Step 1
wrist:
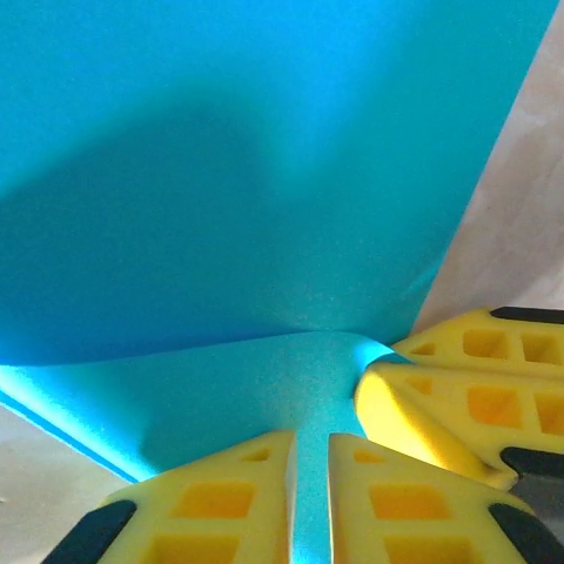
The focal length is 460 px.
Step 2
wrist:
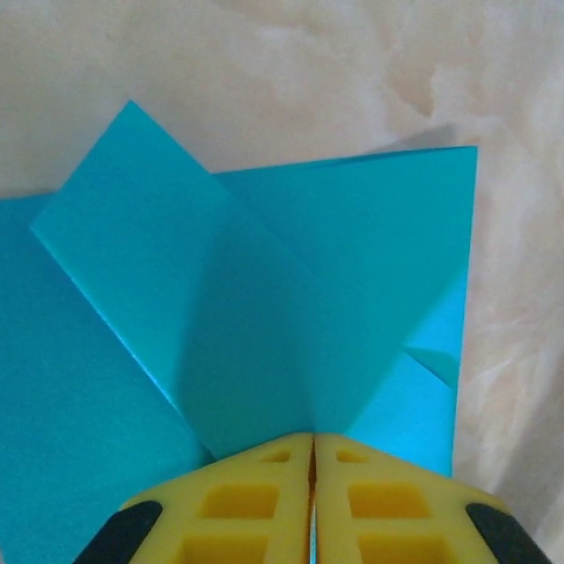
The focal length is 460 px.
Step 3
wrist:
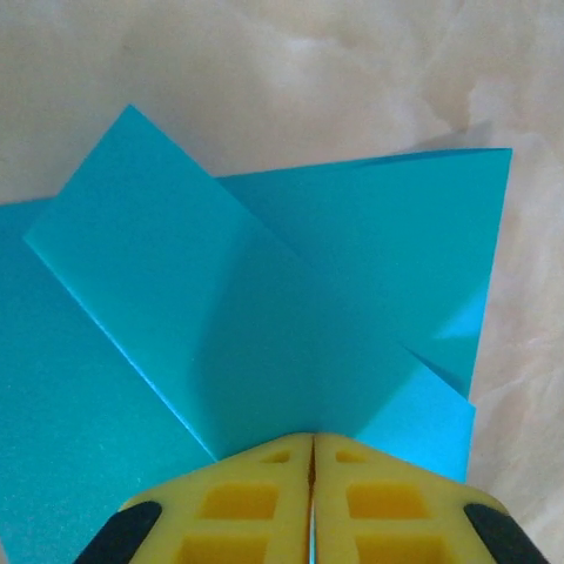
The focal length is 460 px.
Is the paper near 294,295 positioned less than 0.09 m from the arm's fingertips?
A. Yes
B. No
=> A
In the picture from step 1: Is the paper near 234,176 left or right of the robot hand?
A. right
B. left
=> B
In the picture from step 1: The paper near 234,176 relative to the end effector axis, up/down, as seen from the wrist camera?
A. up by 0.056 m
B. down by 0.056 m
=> A
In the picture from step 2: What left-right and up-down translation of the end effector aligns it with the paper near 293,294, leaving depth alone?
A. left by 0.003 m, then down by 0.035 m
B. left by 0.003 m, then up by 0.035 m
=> B
